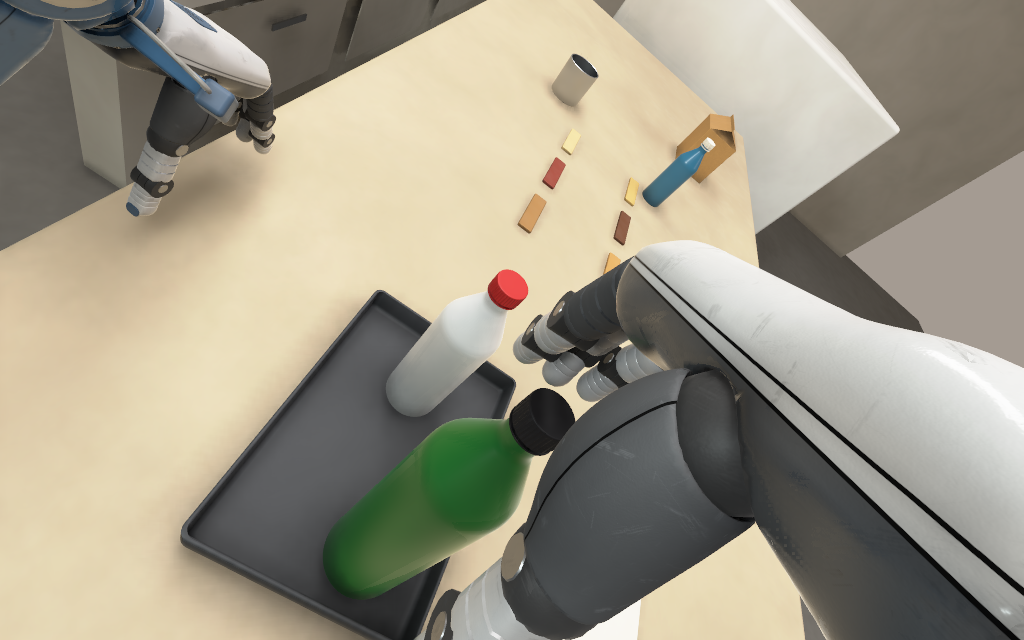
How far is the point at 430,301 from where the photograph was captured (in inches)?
25.98

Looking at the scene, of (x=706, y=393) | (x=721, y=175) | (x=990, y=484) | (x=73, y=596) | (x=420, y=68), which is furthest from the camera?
(x=721, y=175)

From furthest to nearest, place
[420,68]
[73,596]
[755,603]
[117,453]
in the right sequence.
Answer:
[420,68]
[755,603]
[117,453]
[73,596]

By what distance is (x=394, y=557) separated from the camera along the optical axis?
0.340 m

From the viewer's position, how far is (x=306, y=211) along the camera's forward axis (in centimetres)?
62.5

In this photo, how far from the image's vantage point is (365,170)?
2.377 ft

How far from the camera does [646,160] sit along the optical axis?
1.362 meters

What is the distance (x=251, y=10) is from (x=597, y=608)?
1.643 metres

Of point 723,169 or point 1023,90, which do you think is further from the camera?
point 1023,90

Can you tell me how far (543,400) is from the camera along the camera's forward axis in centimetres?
26.8

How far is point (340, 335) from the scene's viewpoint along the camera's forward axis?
1.708ft

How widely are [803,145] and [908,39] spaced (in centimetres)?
302.0

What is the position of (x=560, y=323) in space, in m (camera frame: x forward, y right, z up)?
(0.222, 0.023, -0.002)

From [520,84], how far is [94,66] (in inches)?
39.83

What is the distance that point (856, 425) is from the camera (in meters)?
0.073

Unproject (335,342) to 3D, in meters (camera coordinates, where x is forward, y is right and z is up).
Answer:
(0.513, -0.196, -0.025)

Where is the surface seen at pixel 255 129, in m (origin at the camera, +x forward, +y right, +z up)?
(0.528, -0.292, 0.217)

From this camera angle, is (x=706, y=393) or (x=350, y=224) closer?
(x=706, y=393)

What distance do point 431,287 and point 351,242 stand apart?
12.5 cm

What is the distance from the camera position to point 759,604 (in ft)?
2.294

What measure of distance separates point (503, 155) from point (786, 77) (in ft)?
5.795

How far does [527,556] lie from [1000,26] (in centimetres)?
577.1
